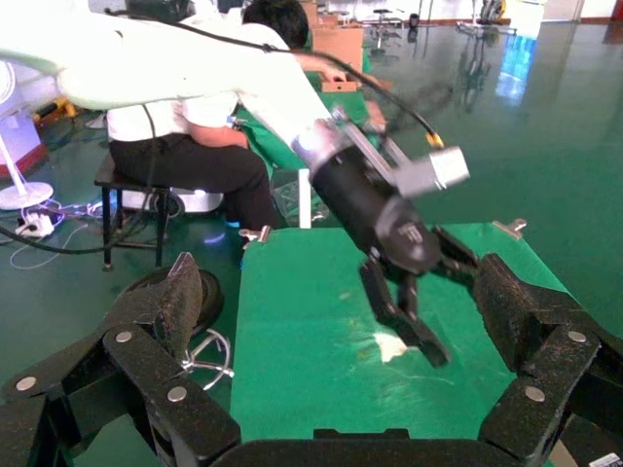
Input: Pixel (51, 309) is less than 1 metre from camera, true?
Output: No
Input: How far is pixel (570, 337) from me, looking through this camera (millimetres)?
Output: 97 millimetres
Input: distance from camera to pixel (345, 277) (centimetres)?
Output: 80.6 centimetres
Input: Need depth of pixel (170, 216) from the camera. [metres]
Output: 2.265 metres
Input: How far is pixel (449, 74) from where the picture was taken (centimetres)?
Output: 422.5 centimetres
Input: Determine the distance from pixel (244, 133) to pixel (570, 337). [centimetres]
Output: 171.4 centimetres
